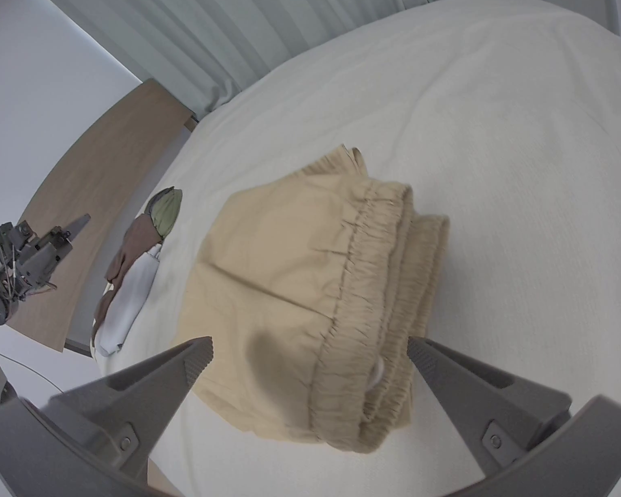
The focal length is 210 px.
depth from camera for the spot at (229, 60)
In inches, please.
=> 33.6 in
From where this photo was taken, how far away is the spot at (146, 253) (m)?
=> 0.420 m
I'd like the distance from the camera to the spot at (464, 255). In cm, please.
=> 12.4 cm
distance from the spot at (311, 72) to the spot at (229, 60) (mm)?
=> 766 mm
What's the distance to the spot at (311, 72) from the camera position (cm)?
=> 50.6 cm
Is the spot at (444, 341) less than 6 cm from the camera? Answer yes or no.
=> no
